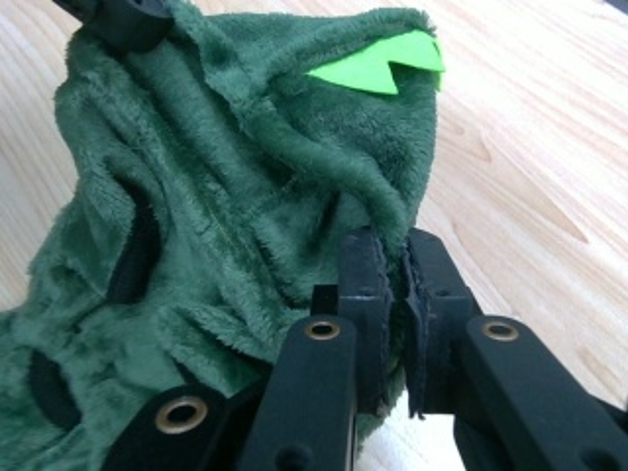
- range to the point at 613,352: 199 mm
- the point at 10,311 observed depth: 206 mm
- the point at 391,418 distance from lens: 193 mm
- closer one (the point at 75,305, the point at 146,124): The point at 146,124
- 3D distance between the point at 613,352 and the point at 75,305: 244 mm
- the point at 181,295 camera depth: 133 mm
